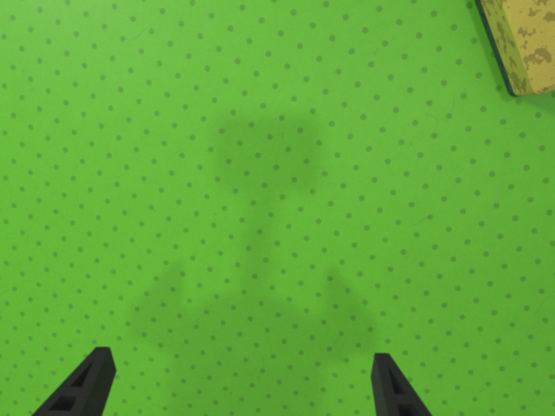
* **camera-nearest of pixel (545,135) and pixel (44,156):** pixel (545,135)
* **pixel (44,156) distance from pixel (68,15):** 7.1 cm
* **distance from camera to pixel (319,43):** 21.5 cm
* **depth of pixel (460,303):** 23.0 cm
* **distance from camera to pixel (376,273):** 23.3 cm
* **depth at pixel (521,313):** 22.7 cm
